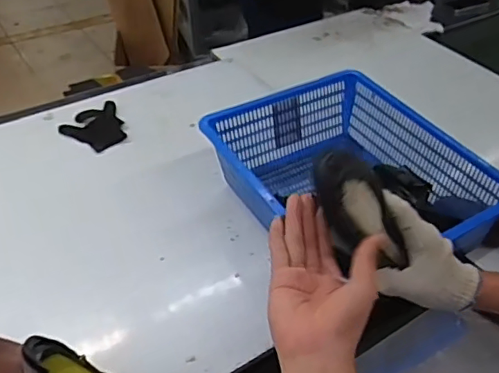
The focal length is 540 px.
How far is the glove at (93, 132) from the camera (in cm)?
119.1
